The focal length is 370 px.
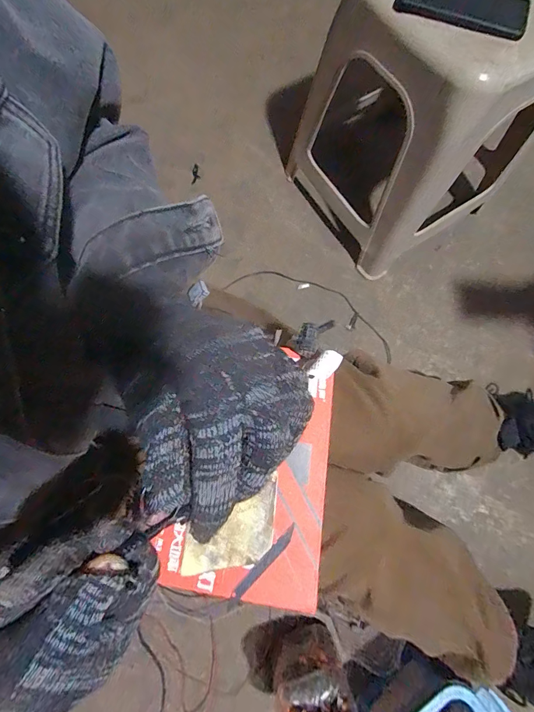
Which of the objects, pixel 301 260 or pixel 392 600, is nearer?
pixel 392 600

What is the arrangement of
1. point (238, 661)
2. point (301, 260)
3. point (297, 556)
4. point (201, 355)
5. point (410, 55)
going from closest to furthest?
point (201, 355)
point (297, 556)
point (410, 55)
point (238, 661)
point (301, 260)

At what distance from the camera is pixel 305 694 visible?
1.928ft

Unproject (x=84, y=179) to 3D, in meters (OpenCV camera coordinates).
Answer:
(-0.136, -0.135, 0.257)

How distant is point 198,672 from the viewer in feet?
2.309

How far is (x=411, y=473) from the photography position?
31.01 inches

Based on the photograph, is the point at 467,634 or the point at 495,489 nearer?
the point at 467,634

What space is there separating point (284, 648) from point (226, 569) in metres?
0.427

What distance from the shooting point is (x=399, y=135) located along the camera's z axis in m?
0.851

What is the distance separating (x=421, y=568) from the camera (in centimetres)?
45.9

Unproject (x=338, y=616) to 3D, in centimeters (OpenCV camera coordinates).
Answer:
(12.1, 42.8, 71.9)

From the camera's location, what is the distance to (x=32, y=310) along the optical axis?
0.219 meters

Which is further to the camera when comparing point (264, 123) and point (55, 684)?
point (264, 123)

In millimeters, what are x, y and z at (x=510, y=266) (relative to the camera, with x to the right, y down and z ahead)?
(564, -221, 853)

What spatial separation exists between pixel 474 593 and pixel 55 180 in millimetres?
614

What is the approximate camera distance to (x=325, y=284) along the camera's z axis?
0.831 m

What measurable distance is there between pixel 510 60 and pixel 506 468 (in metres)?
0.697

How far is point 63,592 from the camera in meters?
0.180

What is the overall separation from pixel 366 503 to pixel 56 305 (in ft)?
1.173

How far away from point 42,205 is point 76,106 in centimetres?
8.7

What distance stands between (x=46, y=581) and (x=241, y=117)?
39.90 inches

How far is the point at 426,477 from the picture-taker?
2.556ft

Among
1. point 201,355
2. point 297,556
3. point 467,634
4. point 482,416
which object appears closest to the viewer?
point 201,355
